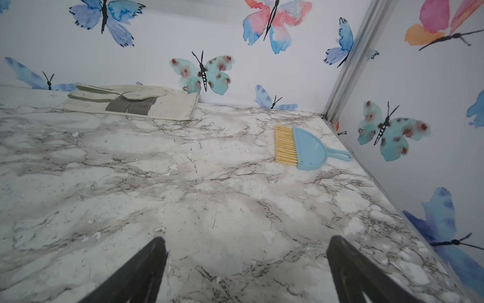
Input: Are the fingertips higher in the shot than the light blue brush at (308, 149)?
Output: no
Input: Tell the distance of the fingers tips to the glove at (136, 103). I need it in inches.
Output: roughly 15.9 inches
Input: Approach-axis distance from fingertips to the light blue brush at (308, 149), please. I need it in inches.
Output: roughly 9.7 inches
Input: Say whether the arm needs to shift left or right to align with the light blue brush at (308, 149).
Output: right
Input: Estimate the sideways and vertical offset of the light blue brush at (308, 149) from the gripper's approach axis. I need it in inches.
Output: 5.1 inches right; 2.5 inches down
